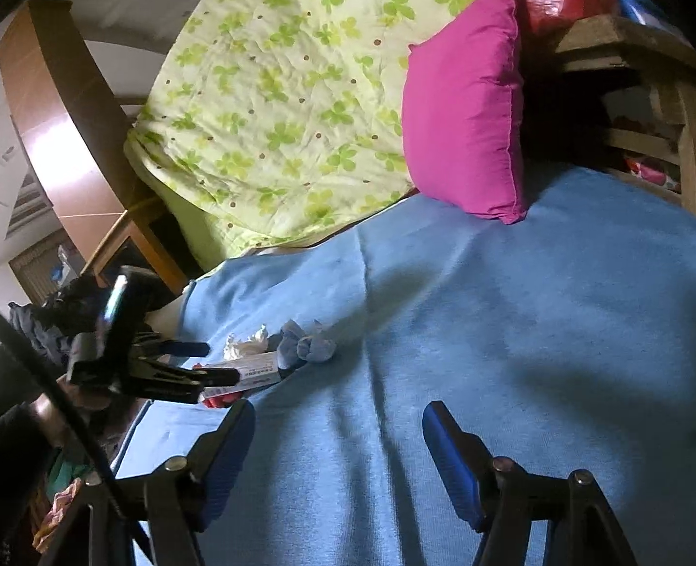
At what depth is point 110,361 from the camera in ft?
0.592

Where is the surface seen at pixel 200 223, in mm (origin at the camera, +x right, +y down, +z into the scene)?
(-556, -240, 1035)

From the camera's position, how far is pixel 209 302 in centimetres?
66.3

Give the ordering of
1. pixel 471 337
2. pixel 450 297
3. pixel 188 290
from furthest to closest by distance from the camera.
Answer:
1. pixel 188 290
2. pixel 450 297
3. pixel 471 337

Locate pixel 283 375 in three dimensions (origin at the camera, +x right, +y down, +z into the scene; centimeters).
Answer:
(-7.5, 10.6, 33.2)

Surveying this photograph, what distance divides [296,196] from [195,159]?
44.2 centimetres

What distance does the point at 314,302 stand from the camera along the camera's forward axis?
454 mm

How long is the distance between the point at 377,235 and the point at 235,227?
2.216 ft

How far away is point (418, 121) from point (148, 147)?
1017 mm

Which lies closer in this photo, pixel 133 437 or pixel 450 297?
pixel 450 297

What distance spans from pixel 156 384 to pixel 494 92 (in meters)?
0.492

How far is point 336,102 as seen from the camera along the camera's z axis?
2.780 feet

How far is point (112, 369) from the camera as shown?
0.181m

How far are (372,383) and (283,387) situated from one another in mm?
120

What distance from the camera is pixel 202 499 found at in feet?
0.187

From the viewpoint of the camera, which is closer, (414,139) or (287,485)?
(287,485)

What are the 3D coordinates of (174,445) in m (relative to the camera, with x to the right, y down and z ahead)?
(-0.241, 0.218, 0.321)

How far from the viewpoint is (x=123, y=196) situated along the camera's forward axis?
2.779 feet

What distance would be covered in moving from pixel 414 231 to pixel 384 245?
0.055m

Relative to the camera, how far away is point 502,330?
0.738 feet

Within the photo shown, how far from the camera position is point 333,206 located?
840mm

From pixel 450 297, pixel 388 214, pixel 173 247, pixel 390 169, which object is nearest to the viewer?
pixel 450 297

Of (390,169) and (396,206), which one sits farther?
(390,169)
